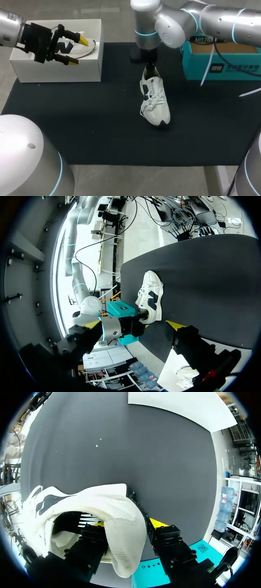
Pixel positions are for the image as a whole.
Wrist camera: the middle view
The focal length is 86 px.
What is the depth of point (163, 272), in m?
0.413
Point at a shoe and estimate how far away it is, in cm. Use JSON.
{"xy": [149, 296], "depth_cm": 42.0}
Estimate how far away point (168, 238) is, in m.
1.131
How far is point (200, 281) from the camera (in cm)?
24.7
